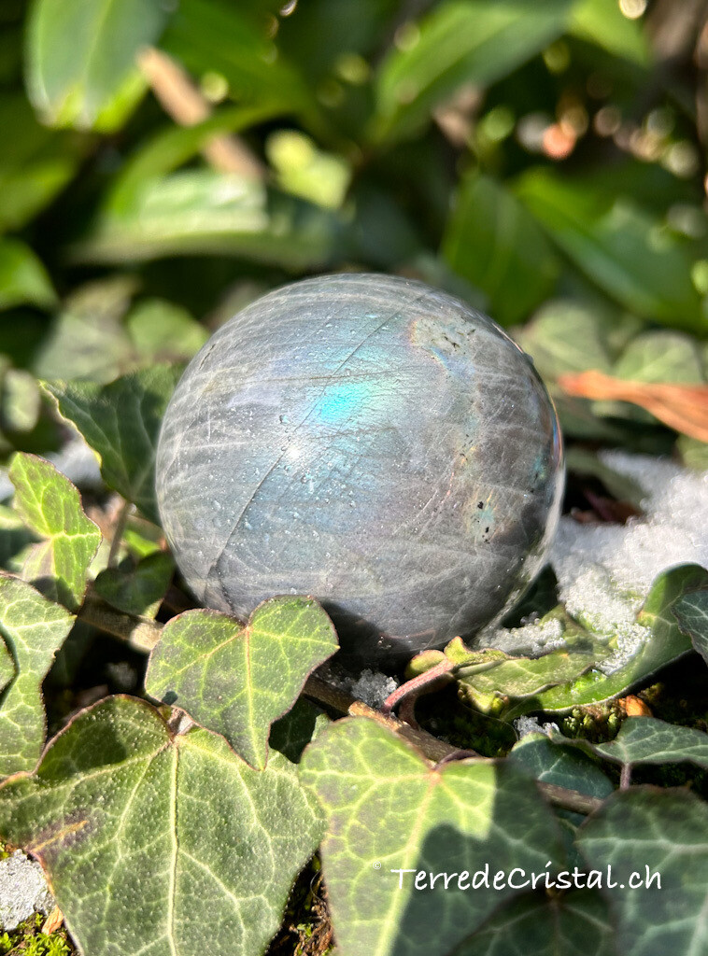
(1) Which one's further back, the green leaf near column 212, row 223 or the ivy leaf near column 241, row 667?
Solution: the green leaf
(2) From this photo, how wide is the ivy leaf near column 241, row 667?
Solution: 28 millimetres
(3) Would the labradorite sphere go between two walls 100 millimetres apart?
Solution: yes
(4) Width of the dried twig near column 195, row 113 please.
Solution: 11 millimetres
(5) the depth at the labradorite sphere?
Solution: 160 millimetres
